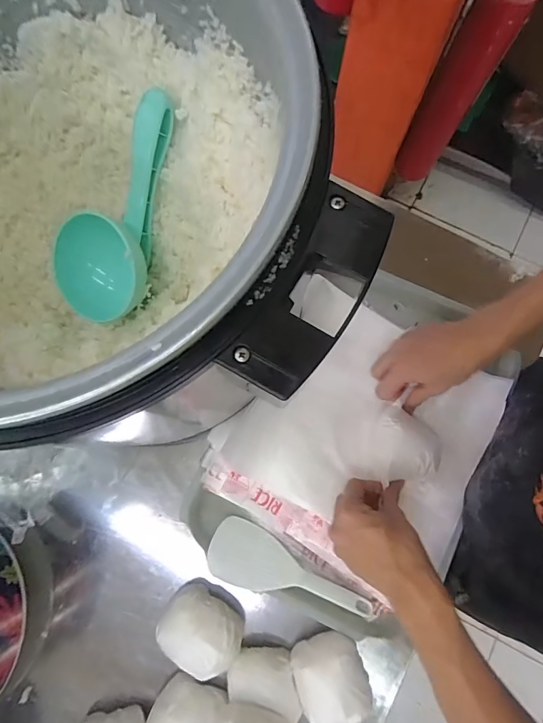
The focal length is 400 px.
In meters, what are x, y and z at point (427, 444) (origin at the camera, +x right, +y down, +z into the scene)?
(0.179, 0.095, 0.462)

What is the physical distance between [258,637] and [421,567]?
218 millimetres

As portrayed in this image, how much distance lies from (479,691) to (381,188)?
1440 millimetres

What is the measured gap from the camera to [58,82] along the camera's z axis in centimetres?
36.2

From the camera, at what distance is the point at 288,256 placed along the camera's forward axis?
0.219 meters

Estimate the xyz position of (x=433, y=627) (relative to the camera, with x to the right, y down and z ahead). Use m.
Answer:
(0.135, 0.223, 0.337)

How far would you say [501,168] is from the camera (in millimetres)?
1378

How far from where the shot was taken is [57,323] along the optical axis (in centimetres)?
39.5

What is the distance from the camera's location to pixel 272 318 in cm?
21.1

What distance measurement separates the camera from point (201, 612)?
0.424 meters

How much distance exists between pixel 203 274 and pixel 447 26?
3.151 feet

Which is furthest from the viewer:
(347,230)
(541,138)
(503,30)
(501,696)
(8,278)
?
(541,138)

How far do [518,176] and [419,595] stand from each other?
150.4 cm

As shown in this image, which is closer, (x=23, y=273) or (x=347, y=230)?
(x=347, y=230)

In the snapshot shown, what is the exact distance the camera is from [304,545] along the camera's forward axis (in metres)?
0.474

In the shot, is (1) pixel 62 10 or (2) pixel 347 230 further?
(1) pixel 62 10

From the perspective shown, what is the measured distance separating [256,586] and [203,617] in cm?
6.2

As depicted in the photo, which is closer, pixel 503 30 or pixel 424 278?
pixel 424 278

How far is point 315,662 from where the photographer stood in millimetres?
414

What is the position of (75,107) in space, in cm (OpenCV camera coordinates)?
(-18.6, -24.1, 38.2)

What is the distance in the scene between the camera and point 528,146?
1.324 metres

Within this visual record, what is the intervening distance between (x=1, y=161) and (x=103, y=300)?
16.3 centimetres

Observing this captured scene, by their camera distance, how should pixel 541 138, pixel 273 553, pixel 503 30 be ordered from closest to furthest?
pixel 273 553
pixel 503 30
pixel 541 138
